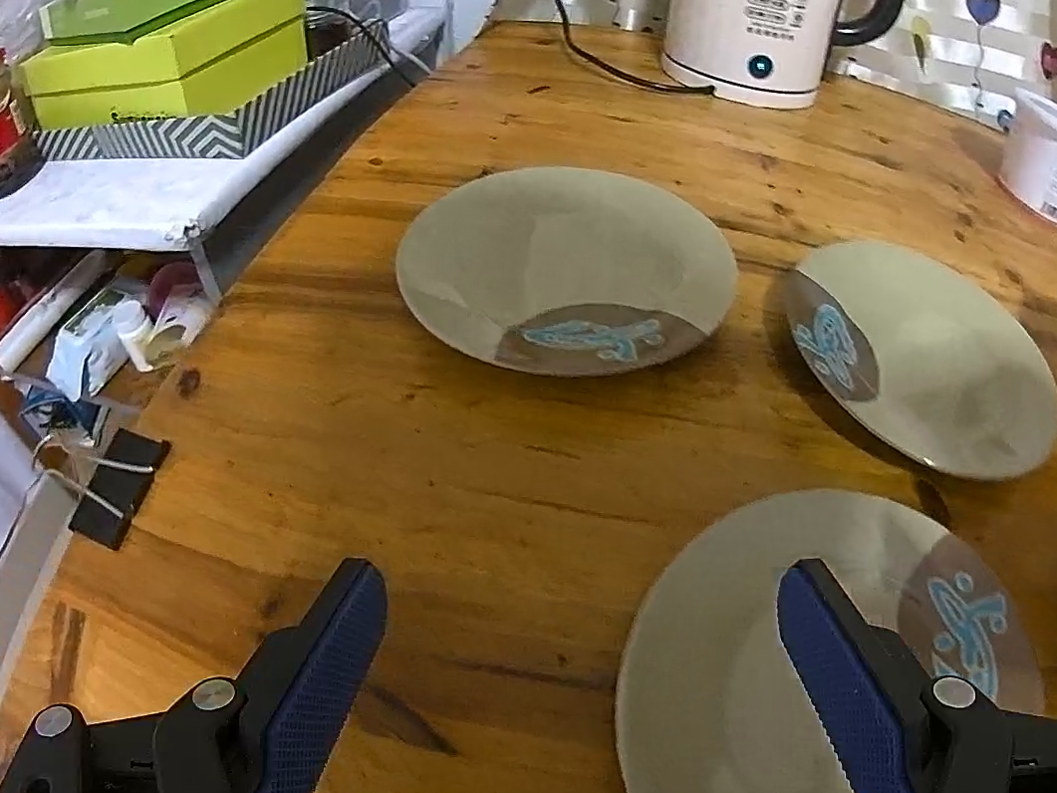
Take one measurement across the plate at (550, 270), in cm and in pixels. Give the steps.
Real size ≈ 14.8 cm
Edge pixels: (396, 271), (735, 271)
Apparent size = 735 - 396 = 339 px
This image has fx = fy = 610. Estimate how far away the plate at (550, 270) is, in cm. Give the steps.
Depth = focal length · real size / apparent size = 610 · 14.8 / 339 = 26.6 cm
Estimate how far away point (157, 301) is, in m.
0.572
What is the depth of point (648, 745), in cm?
14.5
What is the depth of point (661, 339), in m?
0.233
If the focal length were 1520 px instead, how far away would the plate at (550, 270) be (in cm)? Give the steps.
Depth = focal length · real size / apparent size = 1520 · 14.8 / 339 = 66.4 cm
